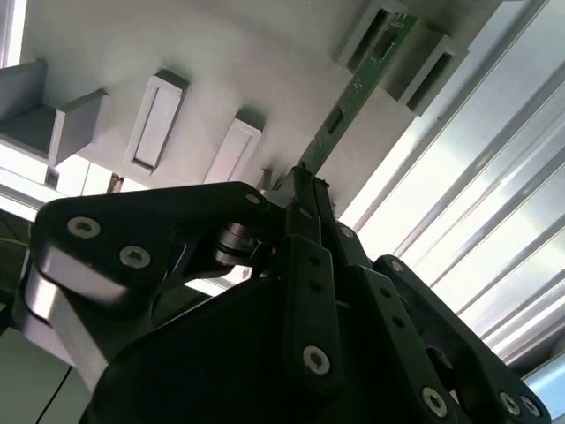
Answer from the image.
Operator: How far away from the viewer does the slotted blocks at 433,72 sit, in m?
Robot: Around 0.168m.
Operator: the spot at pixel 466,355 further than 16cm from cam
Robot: no
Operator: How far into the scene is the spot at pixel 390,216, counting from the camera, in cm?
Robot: Estimated at 24.1cm.
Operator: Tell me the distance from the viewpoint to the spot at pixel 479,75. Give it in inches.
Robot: Roughly 7.5in.
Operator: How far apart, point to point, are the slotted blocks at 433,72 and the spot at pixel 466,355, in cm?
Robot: 13.1cm or so.
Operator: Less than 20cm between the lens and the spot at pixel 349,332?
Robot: yes
